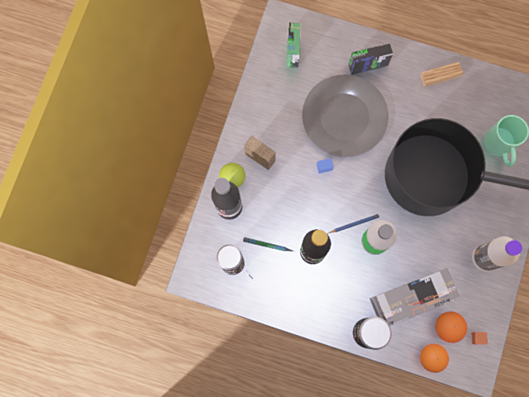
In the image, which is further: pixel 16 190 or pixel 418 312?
pixel 418 312

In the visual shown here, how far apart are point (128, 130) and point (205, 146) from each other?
0.669m

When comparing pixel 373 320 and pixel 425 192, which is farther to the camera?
pixel 425 192

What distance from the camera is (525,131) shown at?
1.474m

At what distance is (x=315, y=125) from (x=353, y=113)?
9.5cm

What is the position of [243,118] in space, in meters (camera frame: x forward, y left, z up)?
(1.568, 0.050, 0.188)

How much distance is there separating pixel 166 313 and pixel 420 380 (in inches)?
31.86

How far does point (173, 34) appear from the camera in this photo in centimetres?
163.9

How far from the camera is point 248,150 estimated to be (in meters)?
1.497

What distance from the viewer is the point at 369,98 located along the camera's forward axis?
61.57 inches

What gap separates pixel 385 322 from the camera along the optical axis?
1.351m

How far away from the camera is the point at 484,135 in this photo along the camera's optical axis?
1.553 metres

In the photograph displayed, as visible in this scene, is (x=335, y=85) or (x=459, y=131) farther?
(x=335, y=85)

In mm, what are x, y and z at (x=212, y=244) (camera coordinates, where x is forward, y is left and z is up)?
(1510, 117, -104)

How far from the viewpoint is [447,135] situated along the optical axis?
59.62 inches

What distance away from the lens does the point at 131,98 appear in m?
1.475

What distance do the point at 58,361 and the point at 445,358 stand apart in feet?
4.012
